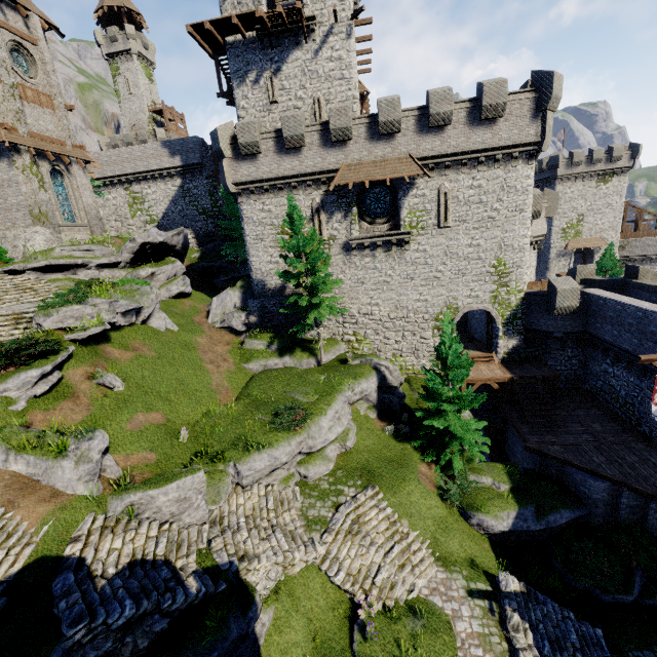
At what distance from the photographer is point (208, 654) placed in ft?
28.8

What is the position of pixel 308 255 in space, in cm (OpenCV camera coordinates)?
(-123, -452, 2022)

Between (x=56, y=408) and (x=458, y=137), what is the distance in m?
25.1

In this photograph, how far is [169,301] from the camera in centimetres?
2642

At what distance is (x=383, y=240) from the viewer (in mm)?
22859

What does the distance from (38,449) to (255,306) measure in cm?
1526

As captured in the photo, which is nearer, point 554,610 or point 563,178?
point 554,610

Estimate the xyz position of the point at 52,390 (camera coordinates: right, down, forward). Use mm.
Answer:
(-11386, 2566, 13570)

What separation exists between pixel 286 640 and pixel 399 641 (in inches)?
148

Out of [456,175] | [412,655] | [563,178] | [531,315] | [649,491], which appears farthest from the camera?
[563,178]

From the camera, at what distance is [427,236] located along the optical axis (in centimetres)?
2245

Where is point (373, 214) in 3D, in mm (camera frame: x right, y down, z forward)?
(3156, -8090, 23219)

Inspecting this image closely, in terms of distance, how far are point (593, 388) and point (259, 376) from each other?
73.1 ft

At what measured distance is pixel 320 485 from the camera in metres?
15.8

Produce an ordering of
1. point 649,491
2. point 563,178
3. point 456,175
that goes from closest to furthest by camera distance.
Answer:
point 649,491 < point 456,175 < point 563,178

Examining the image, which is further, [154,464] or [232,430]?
[232,430]

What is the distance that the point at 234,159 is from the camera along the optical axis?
22078 millimetres

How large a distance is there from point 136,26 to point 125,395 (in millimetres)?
73069

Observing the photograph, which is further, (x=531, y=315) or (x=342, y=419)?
(x=531, y=315)

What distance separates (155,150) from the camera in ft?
115

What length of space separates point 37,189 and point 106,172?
1697 centimetres

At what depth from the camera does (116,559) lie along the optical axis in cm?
974

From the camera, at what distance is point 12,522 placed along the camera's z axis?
955cm
